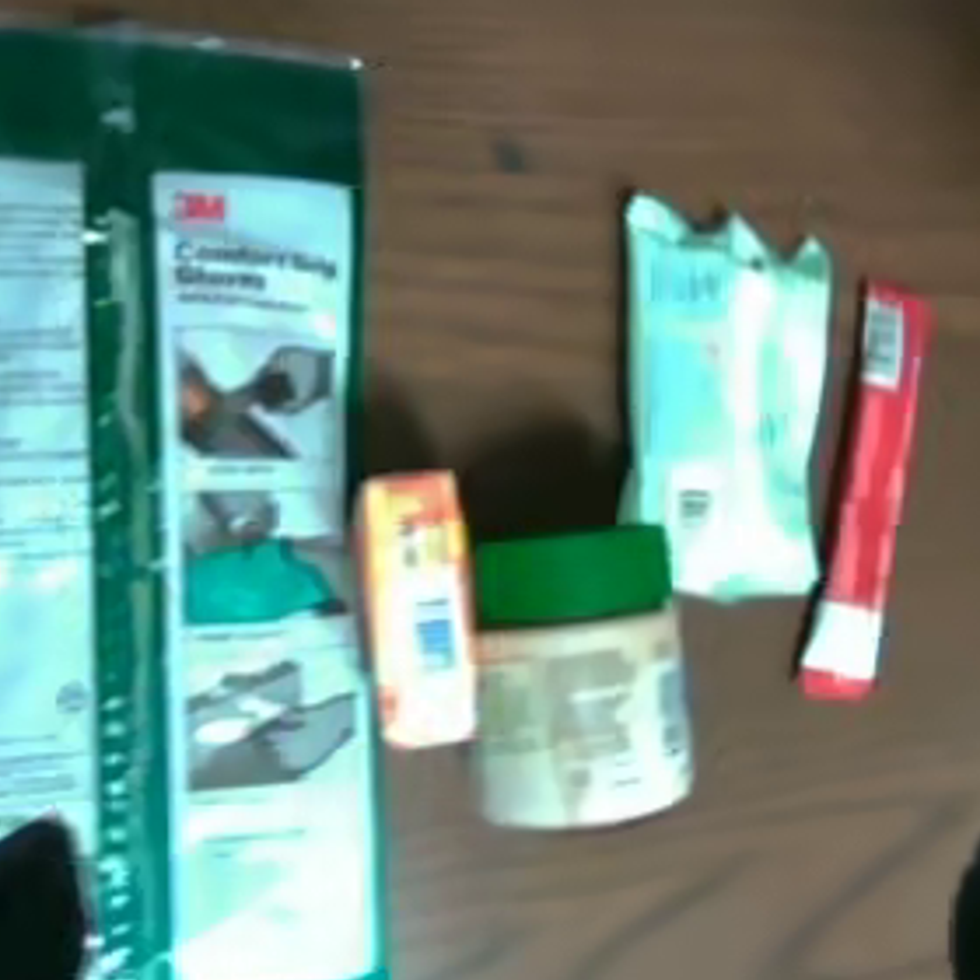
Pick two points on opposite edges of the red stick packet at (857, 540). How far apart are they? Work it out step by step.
Actual size ≈ 15.6 cm
Edges: (834, 698), (895, 293)
Apparent size = sqrt((895 - 834)^2 + (698 - 293)^2) = 410 px
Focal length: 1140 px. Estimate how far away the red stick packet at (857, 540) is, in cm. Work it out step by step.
Depth = focal length * actual size / apparent size = 1140 * 15.6 / 410 = 43.4 cm
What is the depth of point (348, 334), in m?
0.358
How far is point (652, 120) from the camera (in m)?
0.404
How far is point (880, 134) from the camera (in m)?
0.442
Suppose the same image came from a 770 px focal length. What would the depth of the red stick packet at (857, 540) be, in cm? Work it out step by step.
Depth = focal length * actual size / apparent size = 770 * 15.6 / 410 = 29.3 cm
